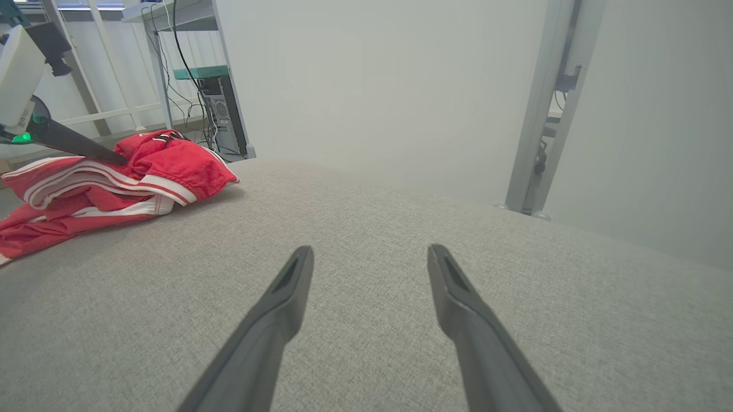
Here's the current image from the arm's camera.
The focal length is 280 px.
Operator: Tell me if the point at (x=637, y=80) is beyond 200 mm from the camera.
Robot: yep
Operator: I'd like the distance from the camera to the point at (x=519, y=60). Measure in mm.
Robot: About 470 mm from the camera.
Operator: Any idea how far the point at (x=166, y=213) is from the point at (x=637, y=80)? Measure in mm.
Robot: Straight line: 663 mm.
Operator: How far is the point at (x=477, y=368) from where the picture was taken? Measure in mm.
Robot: Close to 66 mm.
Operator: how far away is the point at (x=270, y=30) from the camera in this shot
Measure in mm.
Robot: The camera is 788 mm from the point at (x=270, y=30).
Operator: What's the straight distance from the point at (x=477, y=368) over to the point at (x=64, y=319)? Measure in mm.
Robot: roughly 286 mm
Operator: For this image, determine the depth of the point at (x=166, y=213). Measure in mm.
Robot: I'd estimate 327 mm.
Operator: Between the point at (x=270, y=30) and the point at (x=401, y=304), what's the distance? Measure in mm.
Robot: I get 907 mm.
